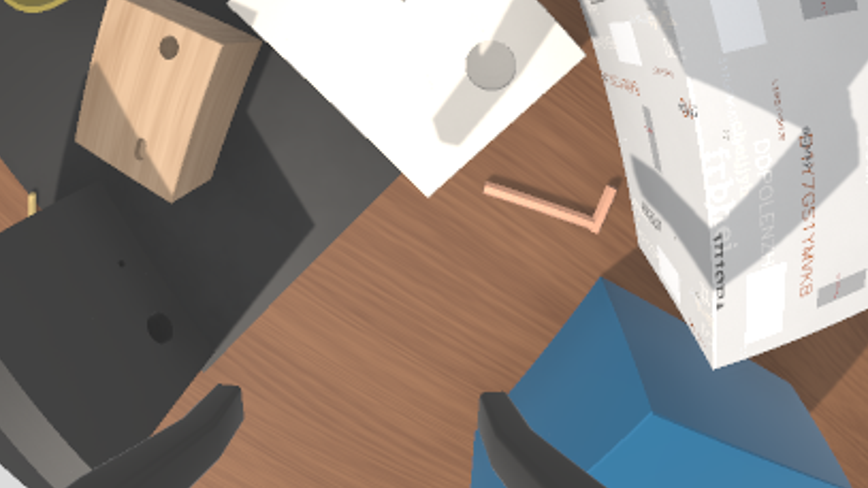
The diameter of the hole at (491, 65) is 0.02m.
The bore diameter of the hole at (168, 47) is 0.01m.
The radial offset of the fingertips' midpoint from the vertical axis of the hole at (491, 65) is 0.11m.
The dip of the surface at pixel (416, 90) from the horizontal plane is 0 deg.
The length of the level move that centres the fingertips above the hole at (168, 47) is 0.15m.
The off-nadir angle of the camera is 25 deg.
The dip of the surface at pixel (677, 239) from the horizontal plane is 90 deg.
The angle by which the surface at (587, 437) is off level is 90 deg.
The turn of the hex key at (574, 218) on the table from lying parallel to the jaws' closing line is 14 deg.
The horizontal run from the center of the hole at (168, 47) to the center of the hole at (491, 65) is 0.13m.
